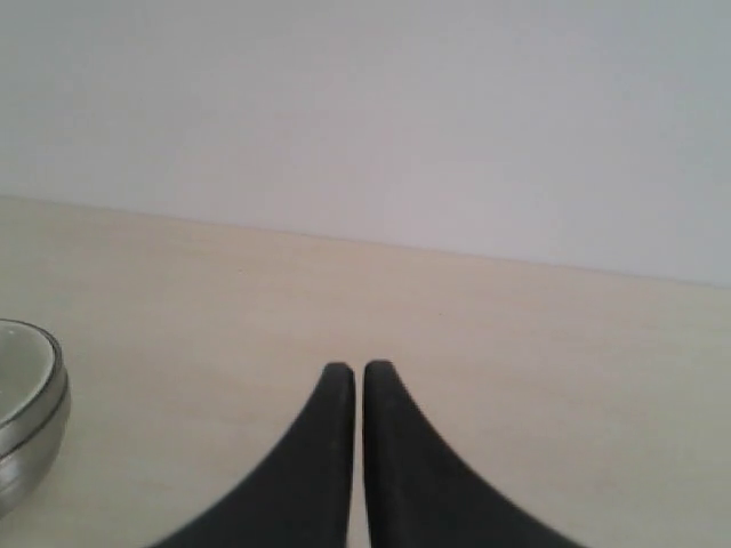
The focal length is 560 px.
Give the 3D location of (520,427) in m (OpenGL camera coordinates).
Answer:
(0.118, -0.133, -0.426)

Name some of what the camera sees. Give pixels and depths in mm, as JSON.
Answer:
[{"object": "steel bowls", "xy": [40, 438], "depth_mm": 307}]

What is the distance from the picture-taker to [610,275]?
2.218 feet

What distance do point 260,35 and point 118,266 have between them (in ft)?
0.973

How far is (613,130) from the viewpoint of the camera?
0.596m

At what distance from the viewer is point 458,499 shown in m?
0.068

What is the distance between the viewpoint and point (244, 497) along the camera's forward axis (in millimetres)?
69

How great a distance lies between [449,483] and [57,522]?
0.337 meters

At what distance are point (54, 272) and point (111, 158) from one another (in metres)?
0.192

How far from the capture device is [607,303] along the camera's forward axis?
61.3 centimetres

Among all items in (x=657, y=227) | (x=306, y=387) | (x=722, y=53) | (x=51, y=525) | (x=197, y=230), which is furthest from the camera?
(x=197, y=230)

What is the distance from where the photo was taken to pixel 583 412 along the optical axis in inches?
17.59

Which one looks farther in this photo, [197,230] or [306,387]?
[197,230]

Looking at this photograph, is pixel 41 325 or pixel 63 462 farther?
pixel 41 325

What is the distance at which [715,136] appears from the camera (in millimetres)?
580

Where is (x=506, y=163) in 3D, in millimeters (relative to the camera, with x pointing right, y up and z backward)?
(160, 97, -633)

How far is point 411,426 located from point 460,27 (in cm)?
56.0

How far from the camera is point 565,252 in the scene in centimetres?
66.9
